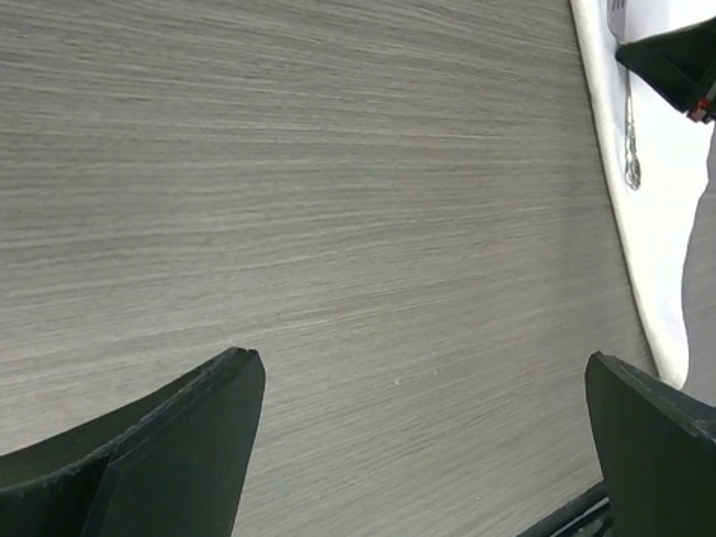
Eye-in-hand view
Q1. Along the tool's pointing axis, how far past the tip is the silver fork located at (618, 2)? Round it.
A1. ~41 cm.

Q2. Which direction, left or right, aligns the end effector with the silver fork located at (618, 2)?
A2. Right.

